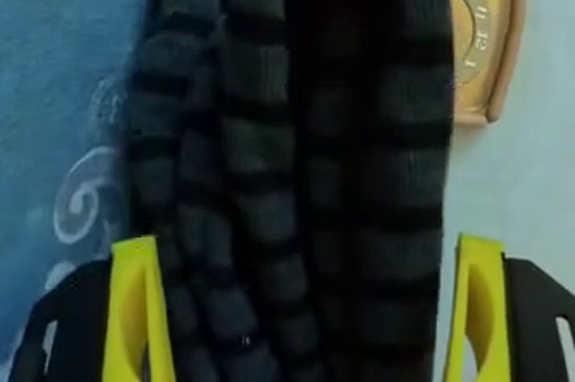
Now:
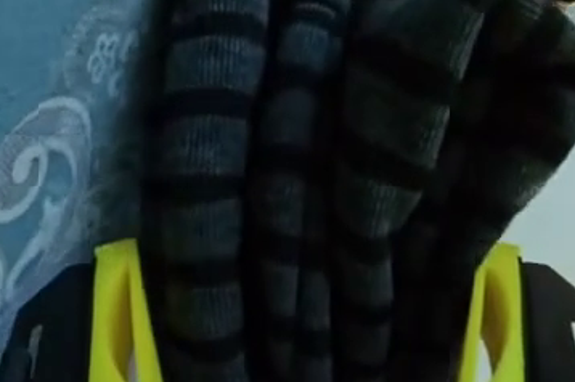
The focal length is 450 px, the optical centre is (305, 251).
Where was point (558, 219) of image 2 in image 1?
out of view
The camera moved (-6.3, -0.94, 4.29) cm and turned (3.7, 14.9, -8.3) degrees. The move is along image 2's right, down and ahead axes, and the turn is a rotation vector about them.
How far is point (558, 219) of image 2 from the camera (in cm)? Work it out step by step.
Same point in image 1: out of view, so can't triangulate
Depth ≈ 111.7 cm
